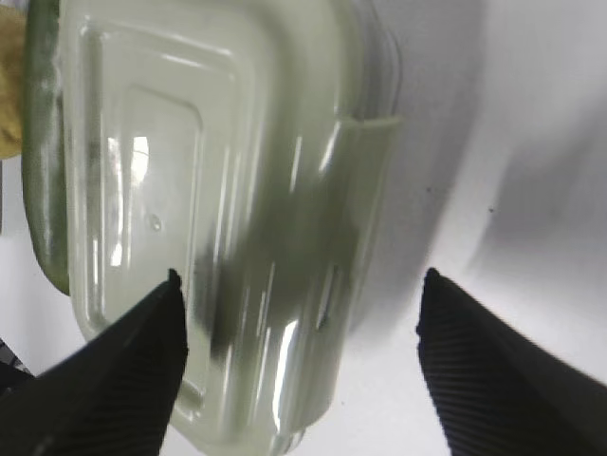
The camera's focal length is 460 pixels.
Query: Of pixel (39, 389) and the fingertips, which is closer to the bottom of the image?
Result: Pixel (39, 389) is closer to the bottom edge than the fingertips.
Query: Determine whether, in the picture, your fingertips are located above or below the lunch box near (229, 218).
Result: The fingertips appear below the lunch box near (229, 218) in the picture.
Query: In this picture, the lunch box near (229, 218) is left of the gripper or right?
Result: Pretty sure it's left.
